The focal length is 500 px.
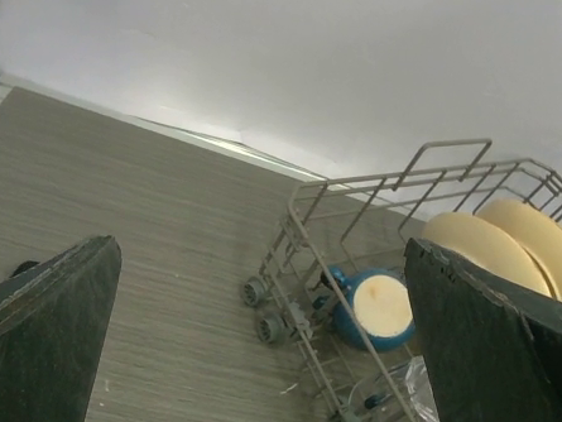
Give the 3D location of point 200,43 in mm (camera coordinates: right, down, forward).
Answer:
(-108, -223, 650)

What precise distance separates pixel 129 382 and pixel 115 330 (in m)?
0.06

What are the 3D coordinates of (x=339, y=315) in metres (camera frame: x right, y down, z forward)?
(0.058, 0.104, 0.505)

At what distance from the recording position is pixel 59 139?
2.072 ft

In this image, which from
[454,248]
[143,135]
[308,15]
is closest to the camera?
[454,248]

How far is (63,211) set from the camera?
22.29 inches

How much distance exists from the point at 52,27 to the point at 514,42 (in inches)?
23.87

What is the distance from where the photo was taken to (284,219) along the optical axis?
0.48m

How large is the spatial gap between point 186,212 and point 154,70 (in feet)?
0.70

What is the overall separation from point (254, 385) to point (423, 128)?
17.19 inches

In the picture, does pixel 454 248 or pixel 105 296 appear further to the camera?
pixel 454 248

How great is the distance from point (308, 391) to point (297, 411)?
0.091 feet

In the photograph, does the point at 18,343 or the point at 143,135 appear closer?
the point at 18,343

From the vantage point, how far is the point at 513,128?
71.7cm

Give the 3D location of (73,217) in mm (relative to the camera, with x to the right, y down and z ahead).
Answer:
(-238, 8, 565)

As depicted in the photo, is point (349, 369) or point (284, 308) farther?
point (349, 369)

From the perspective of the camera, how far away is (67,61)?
2.236 feet

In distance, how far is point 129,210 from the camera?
1.974ft

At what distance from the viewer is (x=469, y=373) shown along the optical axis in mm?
109

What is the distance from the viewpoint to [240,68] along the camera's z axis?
67.5 cm

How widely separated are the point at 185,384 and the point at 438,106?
0.50 metres

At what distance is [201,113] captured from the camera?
0.73 metres

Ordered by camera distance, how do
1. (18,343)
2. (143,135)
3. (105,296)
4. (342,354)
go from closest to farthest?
(18,343), (105,296), (342,354), (143,135)
